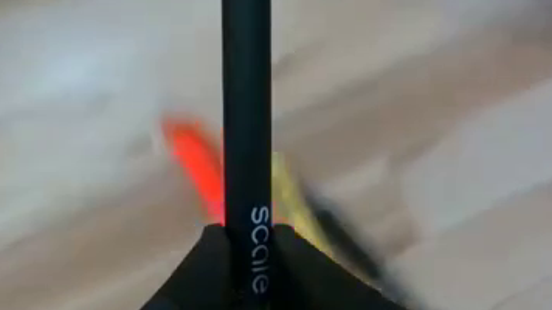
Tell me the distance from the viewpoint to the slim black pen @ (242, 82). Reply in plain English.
The distance between the lens and the slim black pen @ (242, 82) is 3.8 in.
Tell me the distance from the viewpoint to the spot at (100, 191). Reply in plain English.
The distance between the lens and the spot at (100, 191) is 8.5 in.
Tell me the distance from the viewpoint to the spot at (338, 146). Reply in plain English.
The distance between the lens and the spot at (338, 146) is 9.4 in.
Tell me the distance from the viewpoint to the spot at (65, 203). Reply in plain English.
The distance between the lens and the spot at (65, 203) is 8.4 in.
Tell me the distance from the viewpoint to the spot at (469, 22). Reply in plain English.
The distance between the lens and the spot at (469, 22) is 10.0 in.
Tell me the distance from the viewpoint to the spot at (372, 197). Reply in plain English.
The distance between the lens and the spot at (372, 197) is 9.5 in.
